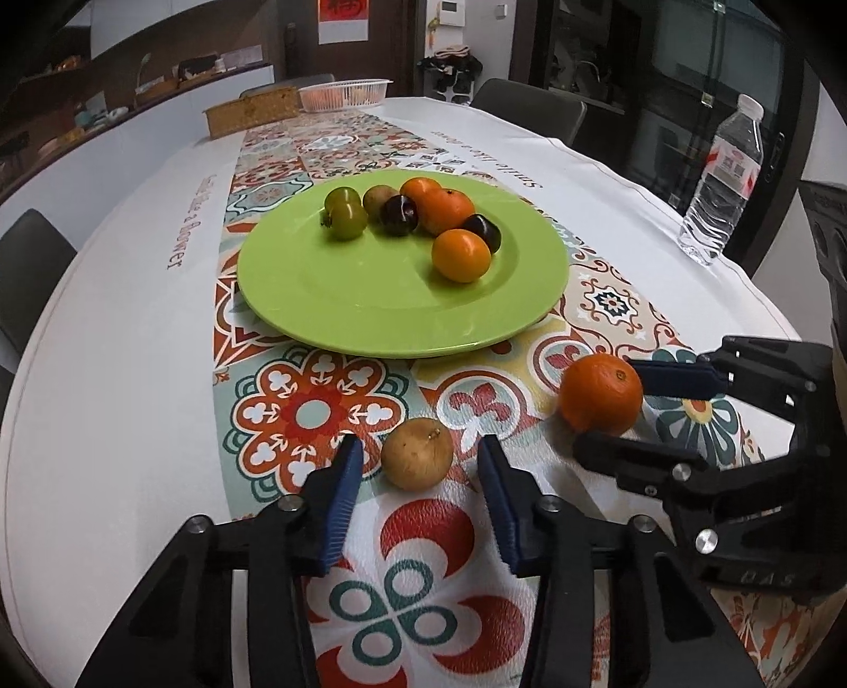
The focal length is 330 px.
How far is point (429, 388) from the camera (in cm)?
15.0
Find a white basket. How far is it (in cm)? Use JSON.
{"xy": [344, 94], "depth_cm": 63.1}
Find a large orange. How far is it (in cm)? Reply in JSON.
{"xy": [601, 395], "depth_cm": 11.5}
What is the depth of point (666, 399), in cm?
14.7
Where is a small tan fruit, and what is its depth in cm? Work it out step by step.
Pixel: (417, 453)
Opposite edges: (379, 455), (454, 455)
Size in the image = 454 − 379 = 75 px
Physical size ≈ 2.6 cm
Depth = focal length × physical size ÷ size in the image = 330 × 2.6 ÷ 75 = 11.4 cm
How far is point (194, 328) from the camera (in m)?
0.170
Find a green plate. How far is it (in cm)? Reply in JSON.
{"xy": [329, 297], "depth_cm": 17.3}
